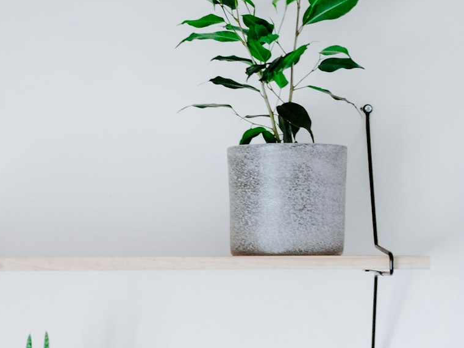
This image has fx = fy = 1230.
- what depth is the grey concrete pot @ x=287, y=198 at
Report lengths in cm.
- Somewhere near 132.0 cm.
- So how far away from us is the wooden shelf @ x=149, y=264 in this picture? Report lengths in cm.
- Approximately 131.7 cm.
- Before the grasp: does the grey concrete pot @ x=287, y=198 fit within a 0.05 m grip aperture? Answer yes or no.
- no
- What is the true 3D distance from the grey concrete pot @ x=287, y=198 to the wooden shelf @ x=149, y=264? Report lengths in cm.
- About 16.5 cm apart.
